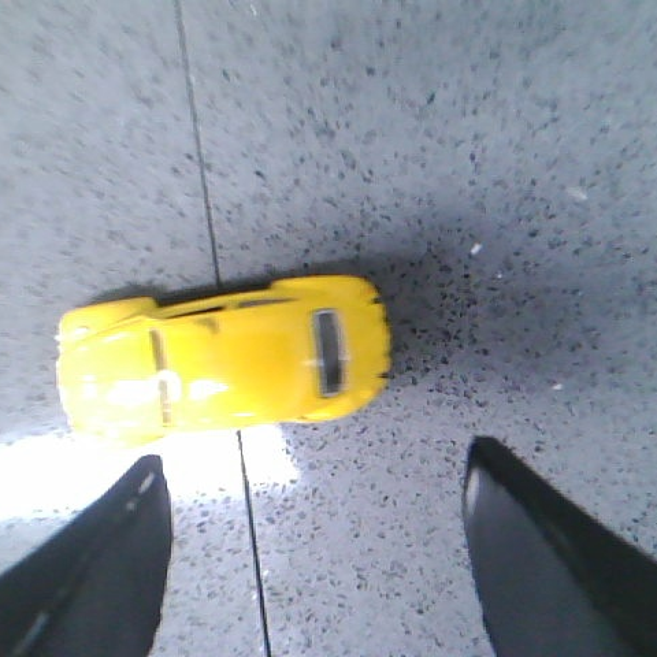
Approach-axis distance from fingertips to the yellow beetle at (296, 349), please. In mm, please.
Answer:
Roughly 80 mm
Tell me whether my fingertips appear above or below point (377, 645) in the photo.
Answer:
Above
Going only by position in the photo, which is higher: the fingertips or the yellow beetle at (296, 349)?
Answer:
The yellow beetle at (296, 349)
